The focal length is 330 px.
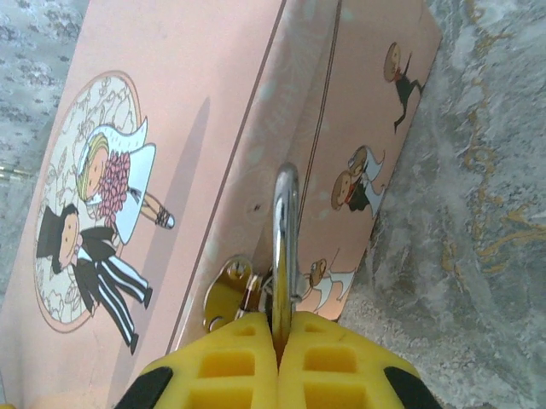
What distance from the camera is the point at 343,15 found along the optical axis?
0.09 metres

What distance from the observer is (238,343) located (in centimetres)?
7.3

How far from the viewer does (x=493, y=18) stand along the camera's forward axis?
12.7 centimetres

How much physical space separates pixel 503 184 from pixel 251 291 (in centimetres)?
9.5

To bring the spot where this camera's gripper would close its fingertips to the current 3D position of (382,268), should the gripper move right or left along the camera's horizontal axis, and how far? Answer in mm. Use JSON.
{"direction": "right", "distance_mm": 44}

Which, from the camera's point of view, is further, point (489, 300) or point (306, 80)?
point (489, 300)

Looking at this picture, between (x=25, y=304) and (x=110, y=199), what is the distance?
0.10 meters

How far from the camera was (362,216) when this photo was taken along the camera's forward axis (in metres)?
0.13

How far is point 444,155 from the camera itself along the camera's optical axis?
0.13 m

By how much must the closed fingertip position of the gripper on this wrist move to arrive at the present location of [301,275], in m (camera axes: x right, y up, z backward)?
(0.008, 0.011, -0.022)

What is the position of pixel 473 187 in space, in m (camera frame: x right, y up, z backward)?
(0.073, 0.007, -0.122)

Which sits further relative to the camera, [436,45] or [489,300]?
[436,45]

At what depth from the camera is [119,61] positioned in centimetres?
13.9

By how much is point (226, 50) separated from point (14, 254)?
25.23 inches

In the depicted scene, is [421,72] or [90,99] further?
[90,99]

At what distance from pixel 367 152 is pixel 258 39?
0.191 ft

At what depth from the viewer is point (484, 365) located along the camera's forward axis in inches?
4.34

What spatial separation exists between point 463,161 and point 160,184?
109mm

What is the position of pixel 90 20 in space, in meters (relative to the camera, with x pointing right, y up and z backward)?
(-0.098, 0.098, -0.175)

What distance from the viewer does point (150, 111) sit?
11.4 cm

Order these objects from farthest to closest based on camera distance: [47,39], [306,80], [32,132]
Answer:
[32,132] → [47,39] → [306,80]

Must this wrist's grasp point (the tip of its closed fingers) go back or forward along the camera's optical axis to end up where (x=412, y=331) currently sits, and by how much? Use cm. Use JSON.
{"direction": "forward", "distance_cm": 3.4}

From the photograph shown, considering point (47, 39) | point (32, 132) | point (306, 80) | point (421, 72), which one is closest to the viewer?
point (306, 80)

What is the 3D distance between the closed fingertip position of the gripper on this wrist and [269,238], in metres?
0.03

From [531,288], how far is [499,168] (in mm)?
42

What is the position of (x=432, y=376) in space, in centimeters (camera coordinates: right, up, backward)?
(5.7, -6.2, -12.0)

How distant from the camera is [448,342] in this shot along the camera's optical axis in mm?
118
